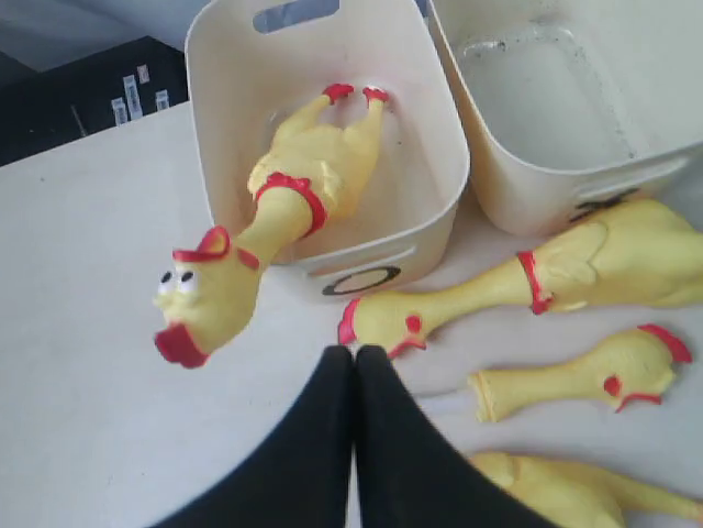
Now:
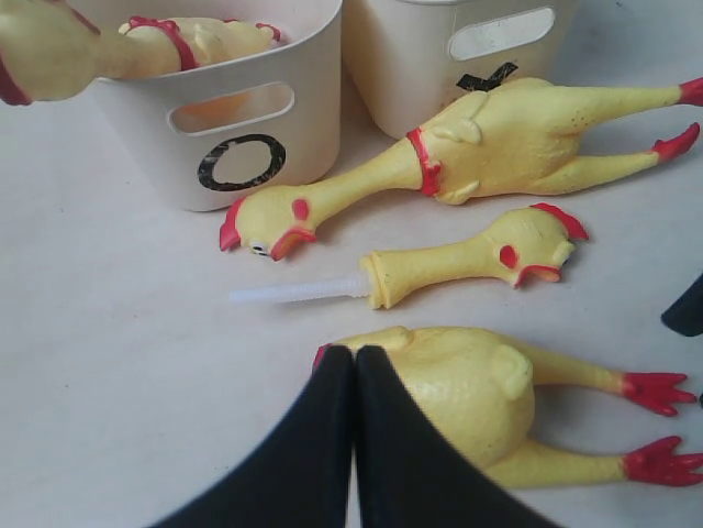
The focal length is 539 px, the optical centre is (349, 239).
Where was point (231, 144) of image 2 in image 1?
[354, 275]
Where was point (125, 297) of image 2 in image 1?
[262, 383]
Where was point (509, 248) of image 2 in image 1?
[613, 379]
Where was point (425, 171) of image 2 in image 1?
[537, 301]
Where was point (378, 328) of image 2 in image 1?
[484, 439]
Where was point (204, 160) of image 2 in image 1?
[329, 285]
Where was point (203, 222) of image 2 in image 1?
[323, 311]
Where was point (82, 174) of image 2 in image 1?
hidden
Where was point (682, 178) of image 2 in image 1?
out of view
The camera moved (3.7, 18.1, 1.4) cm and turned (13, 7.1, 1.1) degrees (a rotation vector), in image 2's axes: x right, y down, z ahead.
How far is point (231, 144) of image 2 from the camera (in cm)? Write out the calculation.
Same point in image 1: (354, 275)
Lens distortion: small
Corrected for the turn = (354, 275) rotated by (-13, -7.1, -1.1) degrees = (287, 403)
Disparity in y = 403 - 144 = 259 px
Pixels from centre = 403 - 239 = 164 px
Depth = (focal length * move down - pixels from centre * move ahead) / disparity = (539 * 18.1 - 164 * 1.4) / 259 = (9755.9 - 229.6) / 259 = 9526.3 / 259 = 36.8 cm
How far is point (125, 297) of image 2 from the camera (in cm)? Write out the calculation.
Same point in image 1: (262, 383)
Lens distortion: small
Corrected for the turn = (262, 383) rotated by (-13, -7.1, -1.1) degrees = (184, 535)
Disparity in y = 535 - 297 = 238 px
Pixels from centre = 535 - 239 = 296 px
Depth = (focal length * move down - pixels from centre * move ahead) / disparity = (539 * 18.1 - 296 * 1.4) / 238 = (9755.9 - 414.4) / 238 = 9341.5 / 238 = 39.2 cm
